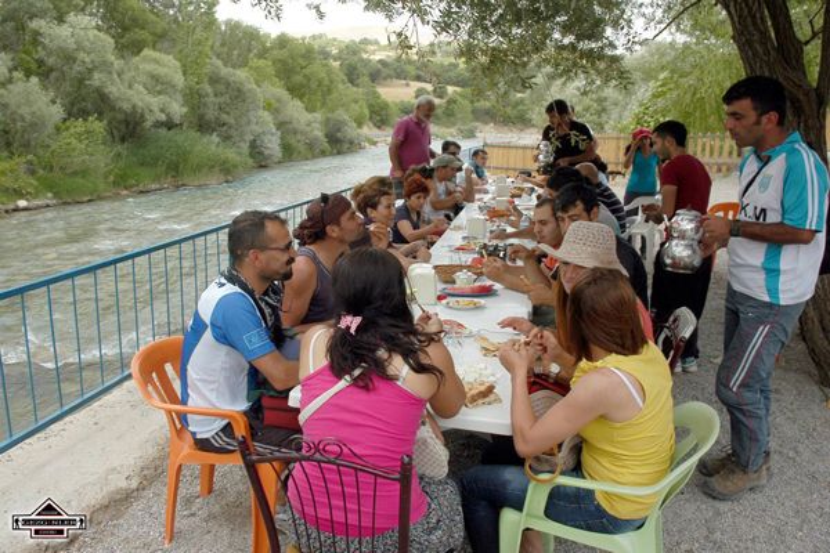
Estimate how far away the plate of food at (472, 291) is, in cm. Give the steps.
Endpoints: (441, 290), (496, 290)
Real size ≈ 28.9 cm
Size in the image = 496 - 441 = 55 px
Focal length ≈ 640 px
Depth = focal length · real size / size in the image = 640 · 28.9 / 55 = 336.3 cm
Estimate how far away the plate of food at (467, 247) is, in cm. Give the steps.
Endpoints: (454, 247), (478, 247)
Real size ≈ 18.0 cm
Size in the image = 478 - 454 = 24 px
Depth = focal length · real size / size in the image = 640 · 18.0 / 24 = 480.0 cm
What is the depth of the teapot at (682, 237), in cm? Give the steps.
Endpoints: (682, 209), (682, 273)
Real size ≈ 27.3 cm
Size in the image = 273 - 209 = 64 px
Depth = focal length · real size / size in the image = 640 · 27.3 / 64 = 273.0 cm
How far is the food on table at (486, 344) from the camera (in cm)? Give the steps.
Endpoints: (475, 340), (499, 349)
Real size ≈ 10.4 cm
Size in the image = √((499 - 475)² + (349 - 340)²) = 26 px
Depth = focal length · real size / size in the image = 640 · 10.4 / 26 = 256.0 cm
